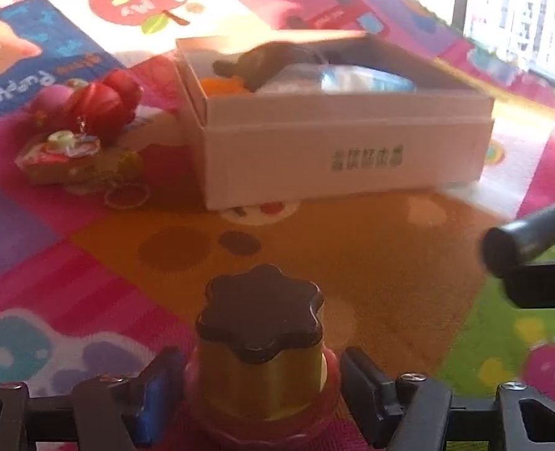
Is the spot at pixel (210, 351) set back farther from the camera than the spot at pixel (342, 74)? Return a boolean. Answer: false
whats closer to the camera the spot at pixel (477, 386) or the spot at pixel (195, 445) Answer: the spot at pixel (195, 445)
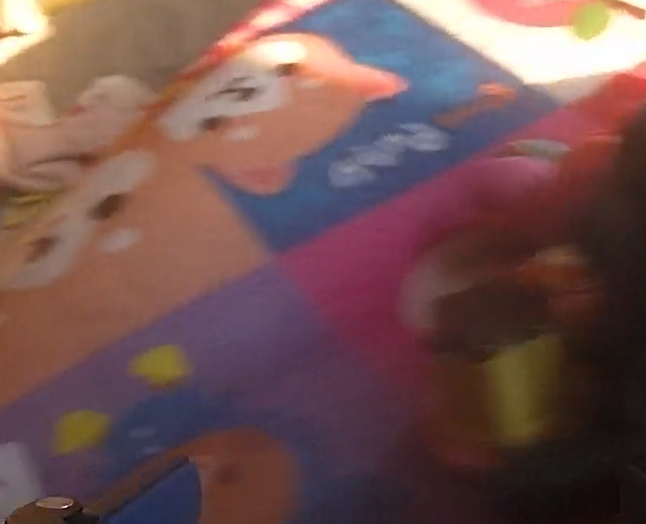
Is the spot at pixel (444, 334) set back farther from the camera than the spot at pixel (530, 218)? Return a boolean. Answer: false
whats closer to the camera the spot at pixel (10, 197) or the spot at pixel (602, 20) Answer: the spot at pixel (602, 20)
